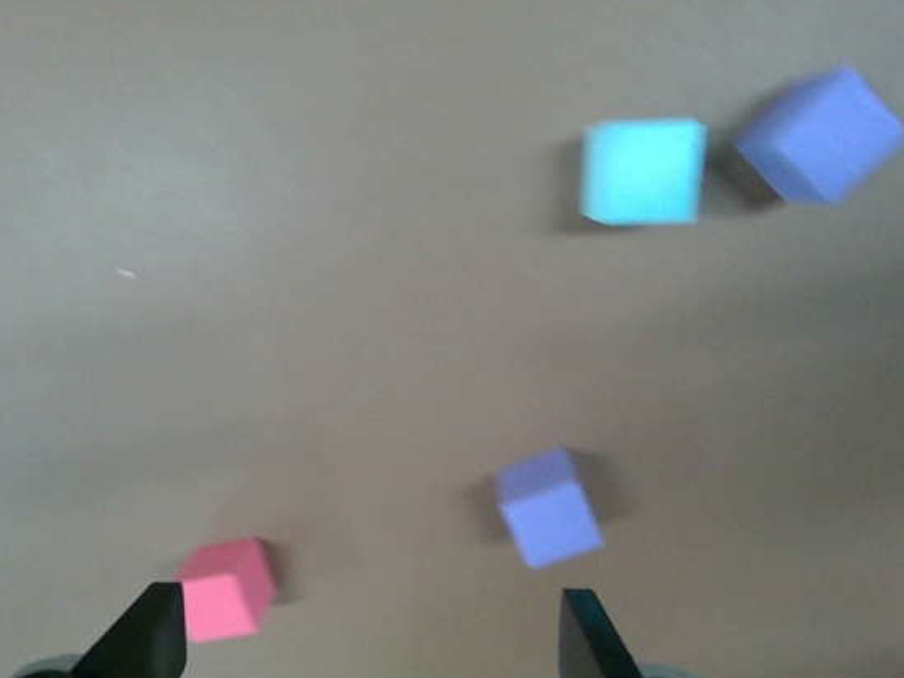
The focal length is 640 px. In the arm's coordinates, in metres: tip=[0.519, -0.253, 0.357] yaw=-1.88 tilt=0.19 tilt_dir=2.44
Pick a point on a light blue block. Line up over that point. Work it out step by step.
Light blue block: at (644, 165)
Going straight down, the gripper lands at: (433, 337)
Error right in the picture ~ 0.140 m
Error up in the picture ~ 0.126 m
Picture right, in the arm's axes = (cos(yaw), sin(yaw)) = (cos(-1.88), sin(-1.88)) = (-0.304, -0.953)
Picture up, in the arm's axes = (-sin(yaw), cos(yaw)) = (0.953, -0.304)
Move = error right * picture right + error up * picture up = 0.140 * (-0.304, -0.953) + 0.126 * (0.953, -0.304) = (0.078, -0.172) m
Goal = tip + move = (0.519, -0.253) + (0.078, -0.172) = (0.597, -0.425) m
Distance to move = sqrt(0.078**2 + (-0.172)**2) = 0.189 m
Already lined up (within 0.02 m)? 0.189 >= 0.02, so no
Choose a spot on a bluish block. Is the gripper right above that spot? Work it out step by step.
Bluish block: at (827, 134)
Going straight down, the gripper lands at: (433, 337)
Error right in the picture ~ 0.250 m
Error up in the picture ~ 0.142 m
Picture right, in the arm's axes = (cos(yaw), sin(yaw)) = (cos(-1.88), sin(-1.88)) = (-0.304, -0.953)
Picture up, in the arm's axes = (-sin(yaw), cos(yaw)) = (0.953, -0.304)
Move = error right * picture right + error up * picture up = 0.250 * (-0.304, -0.953) + 0.142 * (0.953, -0.304) = (0.059, -0.281) m
Goal = tip + move = (0.519, -0.253) + (0.059, -0.281) = (0.578, -0.534) m
Distance to move = sqrt(0.059**2 + (-0.281)**2) = 0.287 m
Lined up (within 0.02 m)? 0.287 >= 0.02, so no
